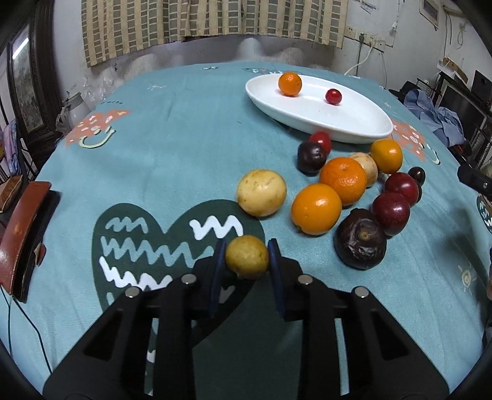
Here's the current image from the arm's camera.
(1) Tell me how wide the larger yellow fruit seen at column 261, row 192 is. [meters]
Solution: 0.04 meters
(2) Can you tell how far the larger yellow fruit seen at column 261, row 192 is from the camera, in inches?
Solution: 5 inches
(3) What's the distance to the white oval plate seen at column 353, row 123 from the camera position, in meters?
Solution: 0.26 meters
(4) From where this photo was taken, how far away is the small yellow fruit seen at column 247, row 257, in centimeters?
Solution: 11 centimeters
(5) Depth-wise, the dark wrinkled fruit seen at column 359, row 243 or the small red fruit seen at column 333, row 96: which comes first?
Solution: the dark wrinkled fruit
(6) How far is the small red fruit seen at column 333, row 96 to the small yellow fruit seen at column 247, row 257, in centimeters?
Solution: 33 centimeters
